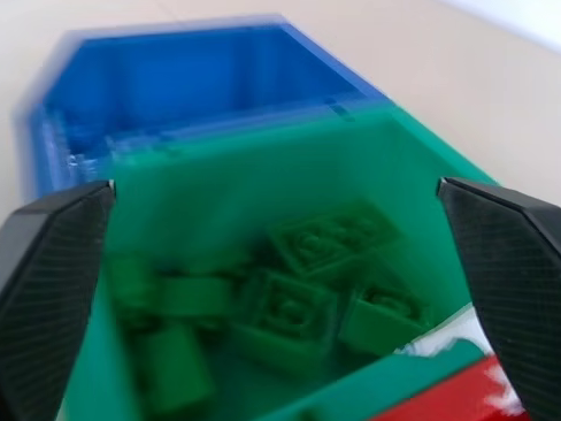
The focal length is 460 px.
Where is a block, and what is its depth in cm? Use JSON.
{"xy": [284, 324], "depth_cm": 19.1}
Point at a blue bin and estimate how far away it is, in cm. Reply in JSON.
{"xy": [133, 92], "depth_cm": 28.8}
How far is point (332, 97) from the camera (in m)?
0.27
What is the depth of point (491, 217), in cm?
8.2
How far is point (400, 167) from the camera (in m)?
0.23
